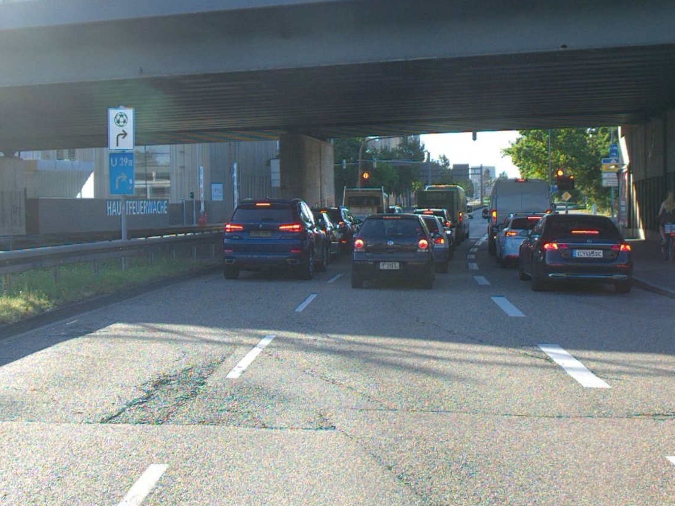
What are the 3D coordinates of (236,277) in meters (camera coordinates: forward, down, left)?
(21.88, 0.52, 2.26)

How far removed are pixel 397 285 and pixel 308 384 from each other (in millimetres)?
11031

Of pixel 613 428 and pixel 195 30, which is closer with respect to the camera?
pixel 613 428

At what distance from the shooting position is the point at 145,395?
8.03 m

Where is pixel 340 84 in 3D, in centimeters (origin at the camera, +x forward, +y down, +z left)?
(2935, -484, -10)

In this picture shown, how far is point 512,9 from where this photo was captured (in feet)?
77.9

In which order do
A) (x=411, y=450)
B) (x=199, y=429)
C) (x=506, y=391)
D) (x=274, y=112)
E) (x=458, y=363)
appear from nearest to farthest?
(x=411, y=450)
(x=199, y=429)
(x=506, y=391)
(x=458, y=363)
(x=274, y=112)

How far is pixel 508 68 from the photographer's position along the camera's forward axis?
26.6 m

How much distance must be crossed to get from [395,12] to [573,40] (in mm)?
4457

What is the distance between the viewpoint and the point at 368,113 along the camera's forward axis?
130 feet

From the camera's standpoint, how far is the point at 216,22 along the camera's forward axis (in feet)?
85.9

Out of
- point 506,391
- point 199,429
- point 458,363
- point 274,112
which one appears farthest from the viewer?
point 274,112

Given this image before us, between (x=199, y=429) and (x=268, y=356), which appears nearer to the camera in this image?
(x=199, y=429)

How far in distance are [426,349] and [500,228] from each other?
18.1 metres

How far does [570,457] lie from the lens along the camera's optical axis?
6285 mm

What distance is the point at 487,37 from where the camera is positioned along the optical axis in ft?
78.5

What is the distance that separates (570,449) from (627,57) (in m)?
19.9

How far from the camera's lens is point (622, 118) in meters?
45.0

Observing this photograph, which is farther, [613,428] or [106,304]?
[106,304]

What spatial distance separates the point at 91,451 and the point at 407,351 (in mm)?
4789

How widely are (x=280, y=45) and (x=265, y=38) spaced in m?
0.48

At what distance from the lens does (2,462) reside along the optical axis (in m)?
5.97

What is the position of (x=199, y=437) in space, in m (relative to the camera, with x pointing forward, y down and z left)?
(6.63, 1.19, 0.93)
